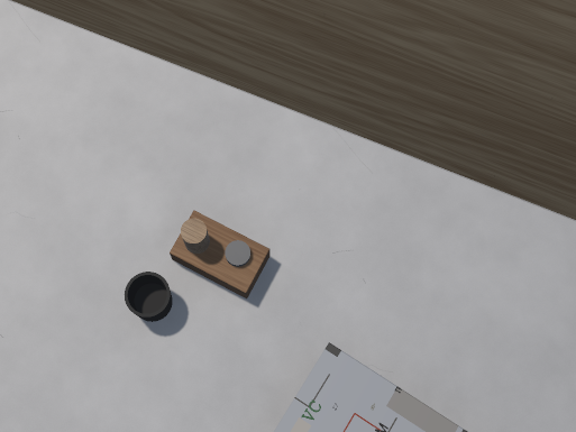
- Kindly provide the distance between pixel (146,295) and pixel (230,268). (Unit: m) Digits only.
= 0.077
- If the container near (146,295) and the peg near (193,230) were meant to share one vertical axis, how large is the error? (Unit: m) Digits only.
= 0.061
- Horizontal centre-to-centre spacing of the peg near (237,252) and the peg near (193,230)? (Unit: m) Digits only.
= 0.036
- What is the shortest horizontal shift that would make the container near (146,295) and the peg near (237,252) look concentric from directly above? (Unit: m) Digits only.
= 0.082
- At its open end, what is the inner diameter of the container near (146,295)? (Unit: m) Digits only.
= 0.032
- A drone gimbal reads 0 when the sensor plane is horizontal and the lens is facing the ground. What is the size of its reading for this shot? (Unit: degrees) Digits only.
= 16
